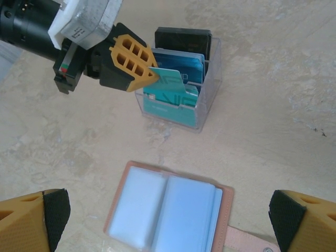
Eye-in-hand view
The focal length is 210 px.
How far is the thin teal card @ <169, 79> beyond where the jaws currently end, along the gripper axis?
Something like 17.5 cm.

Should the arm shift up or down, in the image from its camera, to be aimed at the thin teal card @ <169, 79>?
It's up.

